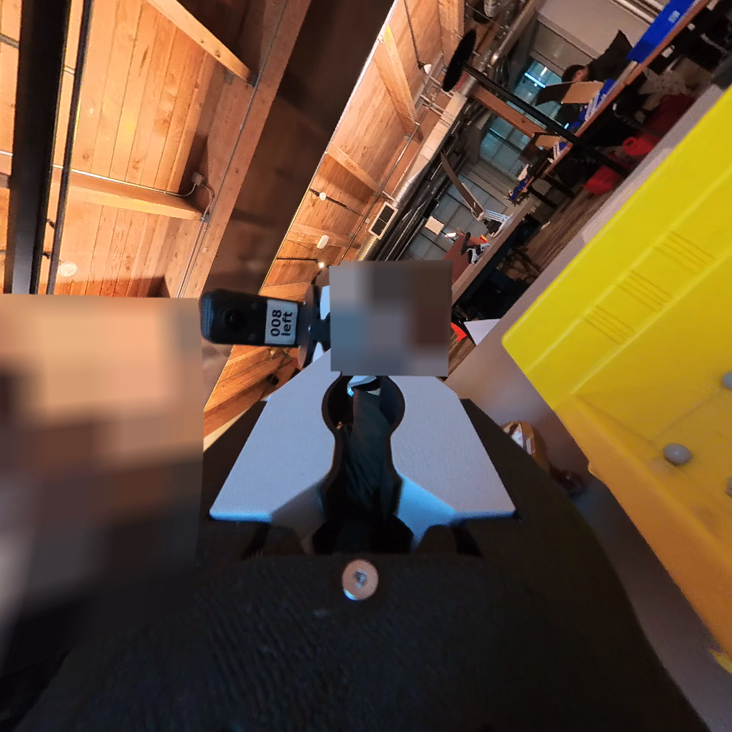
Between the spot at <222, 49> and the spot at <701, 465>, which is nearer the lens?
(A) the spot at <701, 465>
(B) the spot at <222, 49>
(A)
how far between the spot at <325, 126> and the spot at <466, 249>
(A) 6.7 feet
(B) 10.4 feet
(A)
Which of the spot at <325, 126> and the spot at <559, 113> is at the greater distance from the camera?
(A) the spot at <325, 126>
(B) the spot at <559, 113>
(B)
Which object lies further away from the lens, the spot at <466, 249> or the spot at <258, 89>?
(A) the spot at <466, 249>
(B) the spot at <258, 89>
(B)
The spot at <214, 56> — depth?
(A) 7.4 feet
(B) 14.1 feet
(A)
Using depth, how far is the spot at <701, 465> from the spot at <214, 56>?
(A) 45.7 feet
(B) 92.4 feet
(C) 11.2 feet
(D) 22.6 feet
(C)
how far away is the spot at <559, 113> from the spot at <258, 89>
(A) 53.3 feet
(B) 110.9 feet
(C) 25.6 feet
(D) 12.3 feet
(D)
